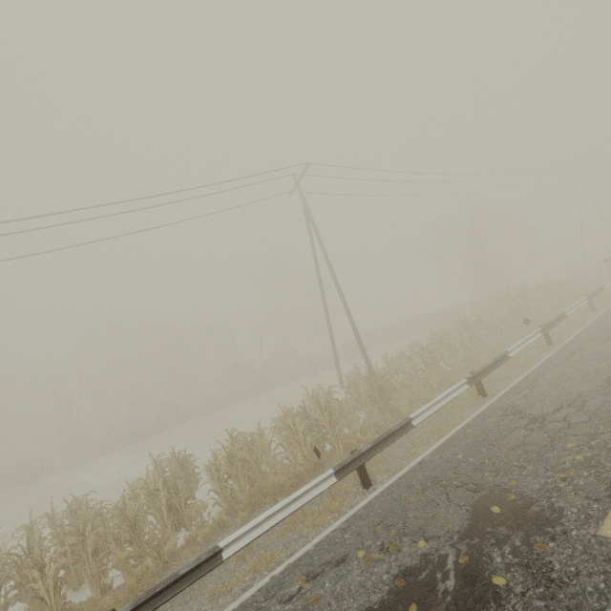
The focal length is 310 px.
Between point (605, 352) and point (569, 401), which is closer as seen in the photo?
point (569, 401)

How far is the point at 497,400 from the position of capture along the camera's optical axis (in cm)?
861

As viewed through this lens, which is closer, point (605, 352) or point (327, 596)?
point (327, 596)

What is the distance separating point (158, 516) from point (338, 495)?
523 cm

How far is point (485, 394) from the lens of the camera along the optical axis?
31.1ft

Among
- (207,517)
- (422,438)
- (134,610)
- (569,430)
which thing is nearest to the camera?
(134,610)

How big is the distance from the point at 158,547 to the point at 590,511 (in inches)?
340

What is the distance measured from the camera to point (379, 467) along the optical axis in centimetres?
775

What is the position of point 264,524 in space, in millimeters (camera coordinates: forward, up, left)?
(5695, -4085, 756)

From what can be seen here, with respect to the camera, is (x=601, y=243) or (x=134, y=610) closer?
(x=134, y=610)

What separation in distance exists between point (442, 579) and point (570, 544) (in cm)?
161

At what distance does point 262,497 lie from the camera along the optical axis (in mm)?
8188

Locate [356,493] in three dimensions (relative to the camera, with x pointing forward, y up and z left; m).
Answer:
(6.97, -4.28, -1.17)

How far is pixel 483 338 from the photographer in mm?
15211

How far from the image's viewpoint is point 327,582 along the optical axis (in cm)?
457

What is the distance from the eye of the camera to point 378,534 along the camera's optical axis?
517cm

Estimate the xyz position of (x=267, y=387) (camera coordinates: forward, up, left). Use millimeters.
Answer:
(28297, -7561, 3493)

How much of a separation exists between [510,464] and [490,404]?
3270 millimetres

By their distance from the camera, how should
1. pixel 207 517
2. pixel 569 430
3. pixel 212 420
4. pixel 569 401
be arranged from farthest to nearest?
pixel 212 420, pixel 207 517, pixel 569 401, pixel 569 430
